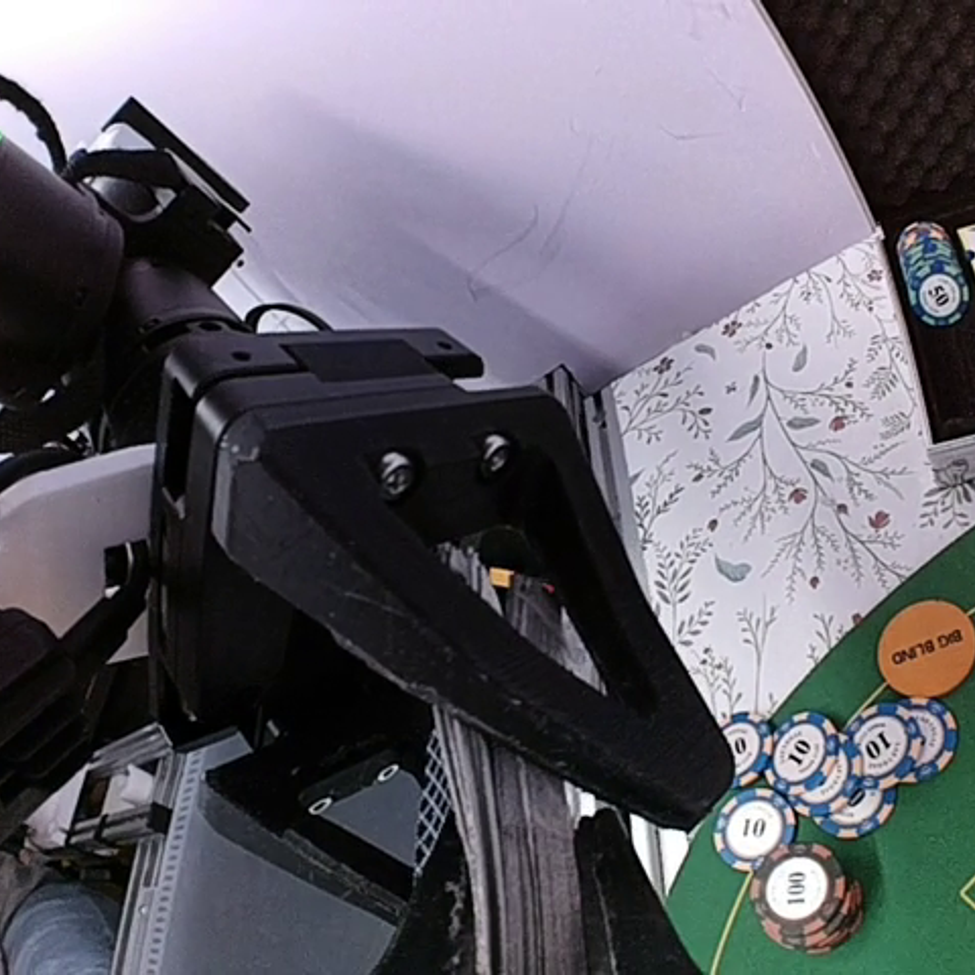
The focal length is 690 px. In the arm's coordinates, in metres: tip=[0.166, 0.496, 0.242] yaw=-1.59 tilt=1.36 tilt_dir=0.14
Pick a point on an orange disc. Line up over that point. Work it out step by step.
Orange disc: pixel (931, 638)
Where the gripper would land: (868, 953)
Offset right in the image ≈ 0.068 m
Offset up in the image ≈ 0.125 m
Image right, in the arm's axes = (cos(yaw), sin(yaw)) = (cos(-1.59), sin(-1.59)) = (-0.019, -1.000)
Image up, in the arm's axes = (-sin(yaw), cos(yaw)) = (1.000, -0.019)
Move = offset right × image right + offset up × image up = 0.068 × (-0.019, -1.000) + 0.125 × (1.000, -0.019) = (0.124, -0.070) m
Target = tip + move = (0.166, 0.496) + (0.124, -0.070) = (0.290, 0.426) m
Distance to move = √(0.124² + (-0.070)²) = 0.142 m
Lined up to begin with (within 0.02 m)? 0.142 ≥ 0.02, so no
